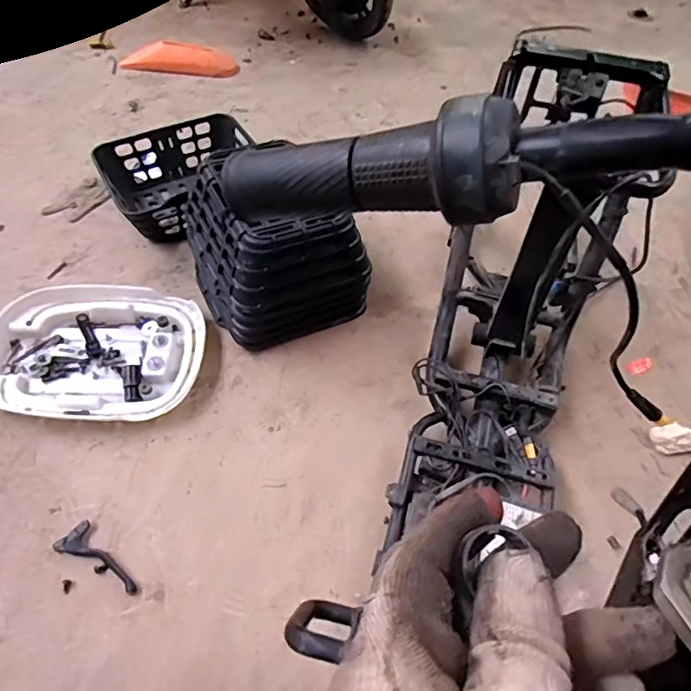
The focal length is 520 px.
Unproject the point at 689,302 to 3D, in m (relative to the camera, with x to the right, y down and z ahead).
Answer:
(0.731, -0.092, 1.108)

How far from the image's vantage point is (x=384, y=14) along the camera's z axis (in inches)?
64.22

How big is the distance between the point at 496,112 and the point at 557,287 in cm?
76.3

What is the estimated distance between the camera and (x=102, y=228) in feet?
3.86

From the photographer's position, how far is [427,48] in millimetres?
1785

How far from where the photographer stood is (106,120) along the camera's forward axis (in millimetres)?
1438

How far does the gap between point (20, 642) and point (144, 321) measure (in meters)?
0.53

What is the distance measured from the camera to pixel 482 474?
766 mm

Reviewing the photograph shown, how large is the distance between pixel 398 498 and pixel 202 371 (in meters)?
0.42

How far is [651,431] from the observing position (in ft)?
2.89

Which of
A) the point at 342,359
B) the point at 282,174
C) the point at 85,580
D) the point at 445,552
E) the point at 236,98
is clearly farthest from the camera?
the point at 236,98

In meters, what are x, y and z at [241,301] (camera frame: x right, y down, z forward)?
(-0.174, -0.074, 0.873)

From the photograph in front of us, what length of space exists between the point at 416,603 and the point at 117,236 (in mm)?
1173

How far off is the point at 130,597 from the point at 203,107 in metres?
1.29

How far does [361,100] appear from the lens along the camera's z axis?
5.114ft

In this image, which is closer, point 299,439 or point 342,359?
point 299,439

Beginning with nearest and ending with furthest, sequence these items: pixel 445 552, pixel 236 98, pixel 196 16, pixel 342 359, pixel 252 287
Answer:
pixel 445 552, pixel 252 287, pixel 342 359, pixel 236 98, pixel 196 16

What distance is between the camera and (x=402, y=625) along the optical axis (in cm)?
14.9

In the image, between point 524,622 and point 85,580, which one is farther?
point 85,580

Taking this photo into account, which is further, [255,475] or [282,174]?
[255,475]

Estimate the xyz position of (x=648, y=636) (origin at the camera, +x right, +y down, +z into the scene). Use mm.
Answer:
(93, 89, 160)

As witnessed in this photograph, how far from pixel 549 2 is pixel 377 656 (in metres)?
2.63

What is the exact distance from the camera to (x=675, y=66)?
2.07 metres
